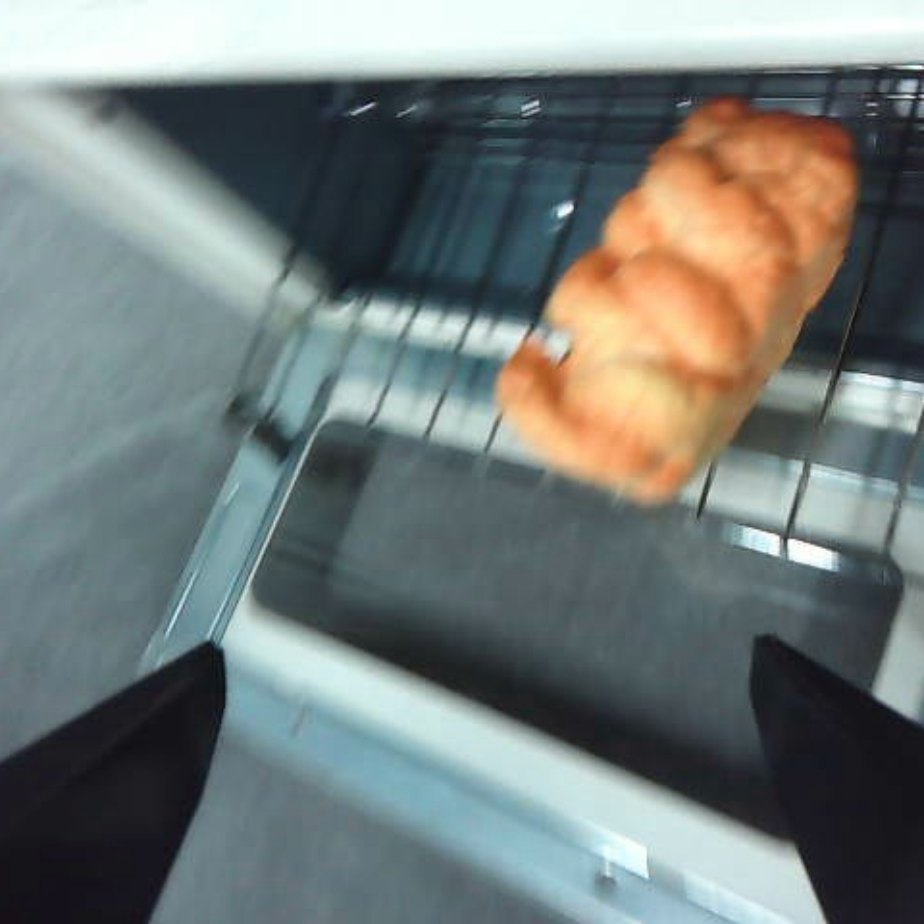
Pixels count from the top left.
From the camera's view, if the gripper moved a little leftward, would the space between it and the bread seen at (709, 268) get smaller or larger? Answer: larger
To push the bread seen at (709, 268) toward the oven seen at (499, 653), should I put my hand on the left or right side of the bread seen at (709, 268), as seen from the camera? Answer: right
